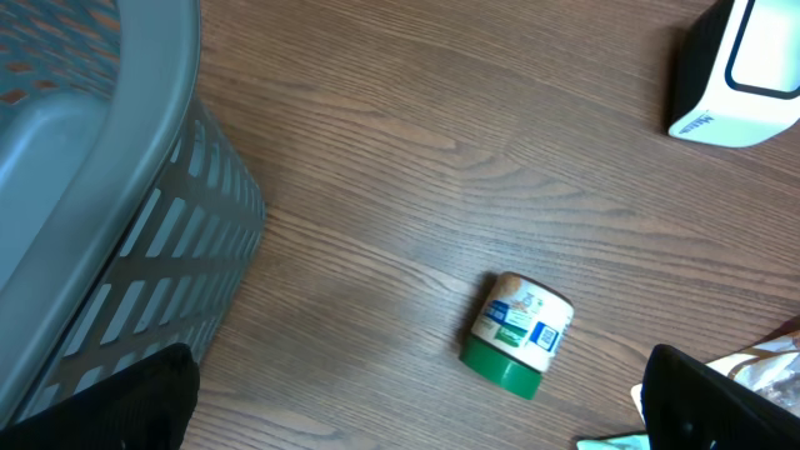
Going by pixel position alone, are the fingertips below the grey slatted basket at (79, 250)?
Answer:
Yes
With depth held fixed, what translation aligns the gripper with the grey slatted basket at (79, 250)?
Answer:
Left by 0.07 m, then up by 0.03 m
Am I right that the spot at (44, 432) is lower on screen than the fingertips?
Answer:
Yes
